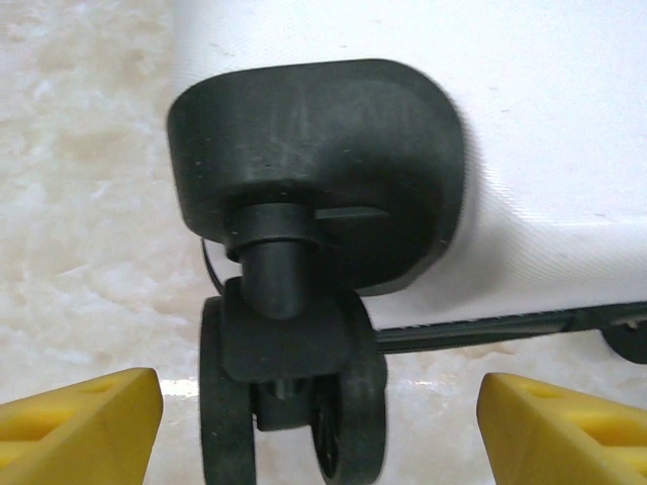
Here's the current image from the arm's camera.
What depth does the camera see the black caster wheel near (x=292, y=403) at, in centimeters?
8.4 centimeters

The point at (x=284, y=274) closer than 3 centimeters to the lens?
no

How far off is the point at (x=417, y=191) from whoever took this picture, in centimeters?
7.9 centimeters

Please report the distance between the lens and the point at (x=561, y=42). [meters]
0.094 meters

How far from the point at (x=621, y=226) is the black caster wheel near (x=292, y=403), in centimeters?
8.2 centimeters

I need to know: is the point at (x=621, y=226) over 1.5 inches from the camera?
yes

